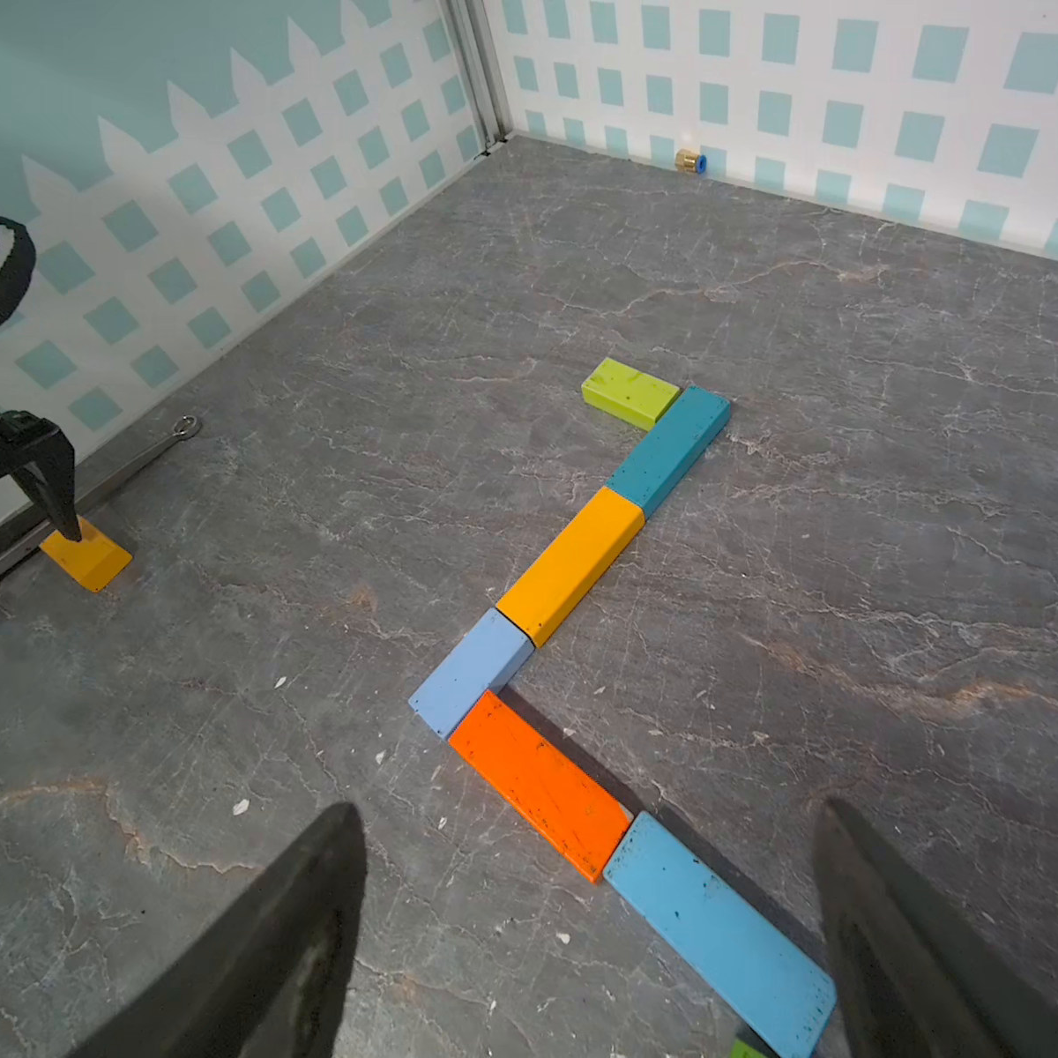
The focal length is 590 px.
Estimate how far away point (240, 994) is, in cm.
6.5
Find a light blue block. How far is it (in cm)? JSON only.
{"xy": [495, 648], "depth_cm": 30.0}
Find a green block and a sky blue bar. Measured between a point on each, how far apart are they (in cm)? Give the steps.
Green block: at (618, 391), depth ≈ 38.5 cm
Sky blue bar: at (777, 989), depth ≈ 20.8 cm
Gap across the image ≈ 23.6 cm
Depth gap = 38.5 - 20.8 = 17.7 cm
Distance = √(gap across the image² + depth gap²) = √(23.6² + 17.7²) = 29.5 cm
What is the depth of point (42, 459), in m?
0.334
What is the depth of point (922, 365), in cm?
36.9
